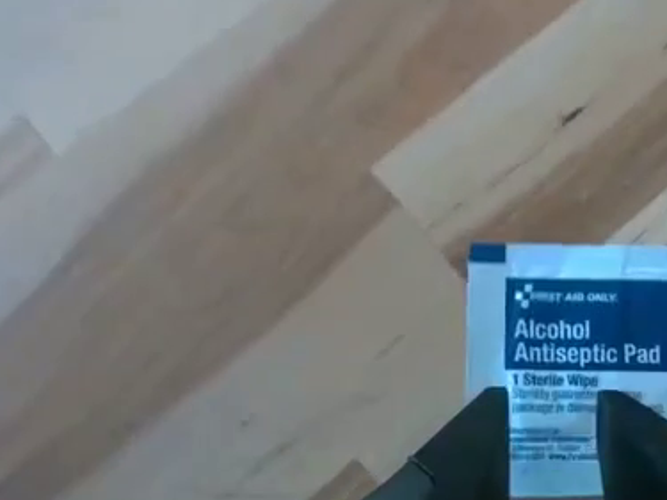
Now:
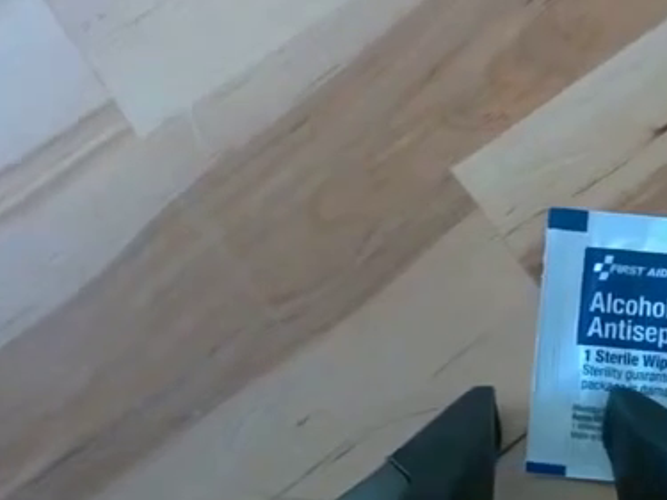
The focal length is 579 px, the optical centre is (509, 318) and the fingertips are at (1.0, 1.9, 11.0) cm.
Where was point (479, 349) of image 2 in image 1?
[406, 344]
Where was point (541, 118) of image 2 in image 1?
[453, 113]
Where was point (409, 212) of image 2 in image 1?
[333, 213]
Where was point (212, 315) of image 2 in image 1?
[148, 326]
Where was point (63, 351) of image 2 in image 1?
[5, 371]
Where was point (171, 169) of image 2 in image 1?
[92, 184]
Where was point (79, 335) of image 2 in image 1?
[19, 354]
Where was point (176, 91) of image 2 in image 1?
[88, 107]
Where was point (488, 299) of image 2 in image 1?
[414, 294]
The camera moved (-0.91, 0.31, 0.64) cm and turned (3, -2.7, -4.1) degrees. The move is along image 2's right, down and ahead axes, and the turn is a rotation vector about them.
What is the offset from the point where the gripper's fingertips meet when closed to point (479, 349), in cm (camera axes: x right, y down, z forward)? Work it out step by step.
In image 1: (406, 344)
Lens distortion: small
Without the rotation = (406, 344) rotated by (-3, 2.7, 4.1) degrees = (431, 368)
Parallax in x = 431 - 479 = -48 px
Pixels from centre = 431 - 509 = -78 px
Depth = (focal length * move right - pixels from centre * move ahead) / parallax = (579 * (-0.91) - (-78) * 0.64) / (-48) = (-526.89 - (-49.92)) / (-48) = -476.97 / (-48) = 9.9 cm
Right of the camera = (x - centre x) * depth / focal length = (479 - 509) * 9.9 / 579 = -0.5 cm
Down from the camera = (y - centre y) * depth / focal length = (349 - 318) * 9.9 / 579 = 0.5 cm
From the fingertips = (right, down, depth) - fingertips = (-0.5, 0.5, 9.9) - (1.0, 1.9, 11.0) = (-1.5, -1.4, -1.1) cm
Between the fingers? maybe
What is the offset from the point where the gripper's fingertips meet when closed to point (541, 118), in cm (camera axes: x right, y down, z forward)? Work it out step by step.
In image 1: (453, 113)
Lens distortion: small
Without the rotation = (453, 113) rotated by (-3, 2.7, 4.1) degrees = (495, 145)
Parallax in x = 495 - 541 = -46 px
Pixels from centre = 495 - 509 = -14 px
Depth = (focal length * move right - pixels from centre * move ahead) / parallax = (579 * (-0.91) - (-14) * 0.64) / (-46) = (-526.89 - (-8.96)) / (-46) = -517.93 / (-46) = 11.3 cm
Right of the camera = (x - centre x) * depth / focal length = (541 - 509) * 11.3 / 579 = 0.6 cm
Down from the camera = (y - centre y) * depth / focal length = (118 - 318) * 11.3 / 579 = -3.9 cm
From the fingertips = (right, down, depth) - fingertips = (0.6, -3.9, 11.3) - (1.0, 1.9, 11.0) = (-0.4, -5.8, 0.3) cm
Between the fingers? no
